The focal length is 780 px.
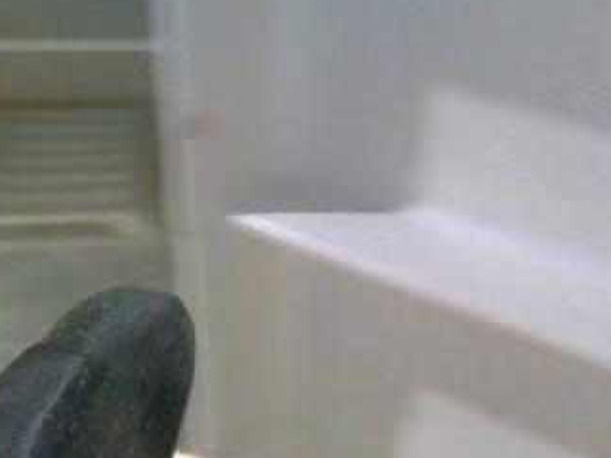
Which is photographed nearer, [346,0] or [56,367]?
[56,367]

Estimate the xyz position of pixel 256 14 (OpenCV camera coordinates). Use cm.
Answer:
(-2.4, -10.9, 40.4)

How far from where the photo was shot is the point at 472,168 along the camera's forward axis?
0.424m

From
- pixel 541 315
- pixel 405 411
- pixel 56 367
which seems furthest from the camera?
pixel 405 411

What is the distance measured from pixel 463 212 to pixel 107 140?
0.544 meters

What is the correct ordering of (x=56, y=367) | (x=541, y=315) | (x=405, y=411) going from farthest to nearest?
(x=405, y=411) → (x=541, y=315) → (x=56, y=367)

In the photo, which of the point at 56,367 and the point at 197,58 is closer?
the point at 56,367

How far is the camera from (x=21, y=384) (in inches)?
2.85

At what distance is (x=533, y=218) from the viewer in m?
0.410

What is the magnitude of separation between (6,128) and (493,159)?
656mm

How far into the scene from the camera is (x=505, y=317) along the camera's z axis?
14.88 inches

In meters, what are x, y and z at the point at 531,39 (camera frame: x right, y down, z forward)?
(0.110, -0.091, 0.368)

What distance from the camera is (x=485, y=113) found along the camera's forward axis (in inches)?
15.99

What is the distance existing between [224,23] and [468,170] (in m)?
0.152

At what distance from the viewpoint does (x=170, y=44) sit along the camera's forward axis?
0.411 meters

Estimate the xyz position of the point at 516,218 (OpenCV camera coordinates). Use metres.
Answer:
(0.118, -0.005, 0.417)

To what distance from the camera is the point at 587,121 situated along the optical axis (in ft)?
1.217

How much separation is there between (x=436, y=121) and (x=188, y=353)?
0.339 metres

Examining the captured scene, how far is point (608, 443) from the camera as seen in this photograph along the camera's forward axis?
0.418 metres

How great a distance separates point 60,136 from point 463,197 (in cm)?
58.4

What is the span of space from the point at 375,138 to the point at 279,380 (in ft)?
0.634

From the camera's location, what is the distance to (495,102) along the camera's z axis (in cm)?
40.0
